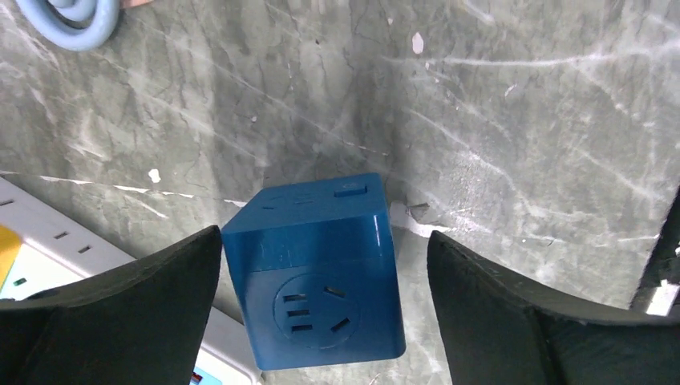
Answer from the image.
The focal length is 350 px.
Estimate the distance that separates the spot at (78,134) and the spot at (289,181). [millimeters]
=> 109
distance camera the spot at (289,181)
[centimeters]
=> 17.3
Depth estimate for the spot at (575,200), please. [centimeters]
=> 16.8
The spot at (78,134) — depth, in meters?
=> 0.172
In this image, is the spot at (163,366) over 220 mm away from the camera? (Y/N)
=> N
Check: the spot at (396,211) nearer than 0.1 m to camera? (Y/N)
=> N
